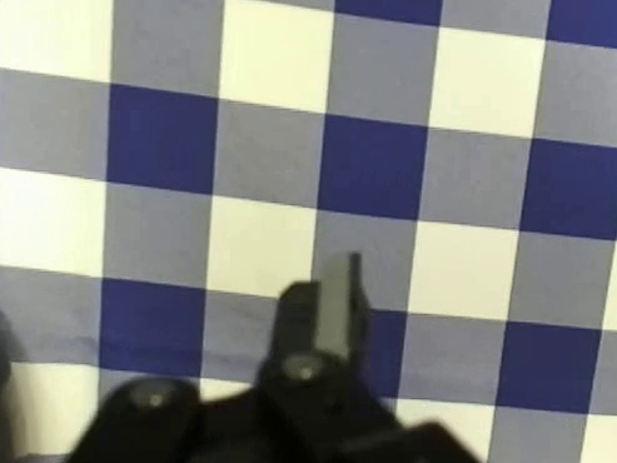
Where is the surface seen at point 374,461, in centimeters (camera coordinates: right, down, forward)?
(0.7, 2.4, 9.6)

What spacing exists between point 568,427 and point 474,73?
0.549ft

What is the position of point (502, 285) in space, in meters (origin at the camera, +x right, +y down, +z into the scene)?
(0.084, 0.024, 0.395)

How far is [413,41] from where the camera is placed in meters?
0.367

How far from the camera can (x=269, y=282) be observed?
394 mm

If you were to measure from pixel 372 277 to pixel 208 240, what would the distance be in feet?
0.233

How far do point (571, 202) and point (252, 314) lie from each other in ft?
0.475

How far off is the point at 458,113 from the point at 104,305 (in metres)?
0.170

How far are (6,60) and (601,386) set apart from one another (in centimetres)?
28.7

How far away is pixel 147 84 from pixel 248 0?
0.053m

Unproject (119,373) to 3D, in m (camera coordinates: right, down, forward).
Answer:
(-0.081, 0.061, 0.405)

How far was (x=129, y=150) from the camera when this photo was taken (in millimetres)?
379

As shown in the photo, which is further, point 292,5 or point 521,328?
point 521,328

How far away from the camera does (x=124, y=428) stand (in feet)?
0.358

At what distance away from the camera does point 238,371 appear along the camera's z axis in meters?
0.405

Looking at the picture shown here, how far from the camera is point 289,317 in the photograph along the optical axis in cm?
14.4

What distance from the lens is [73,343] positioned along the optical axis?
40.1cm

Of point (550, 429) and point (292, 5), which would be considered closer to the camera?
point (292, 5)

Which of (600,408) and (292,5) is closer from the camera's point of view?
(292,5)

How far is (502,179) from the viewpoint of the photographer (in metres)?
0.382

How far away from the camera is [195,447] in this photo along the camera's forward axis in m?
0.110
